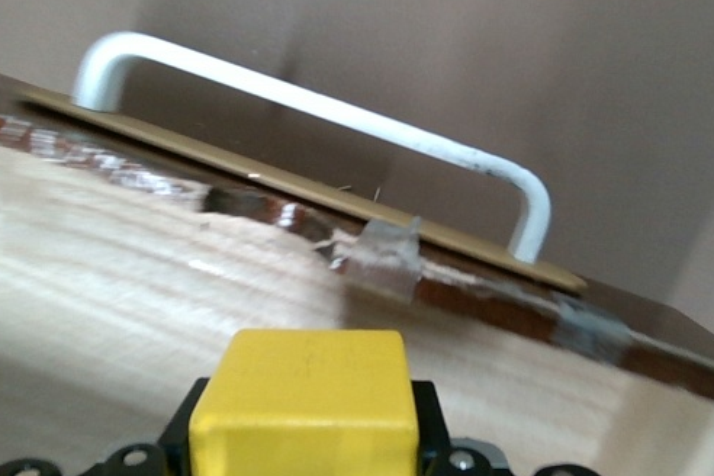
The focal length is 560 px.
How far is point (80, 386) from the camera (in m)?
0.246
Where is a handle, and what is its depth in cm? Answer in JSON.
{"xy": [108, 63], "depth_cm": 19.4}
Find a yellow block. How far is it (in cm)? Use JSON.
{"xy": [304, 430], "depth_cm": 12.5}
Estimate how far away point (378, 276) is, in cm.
15.7
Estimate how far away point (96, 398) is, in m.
0.247
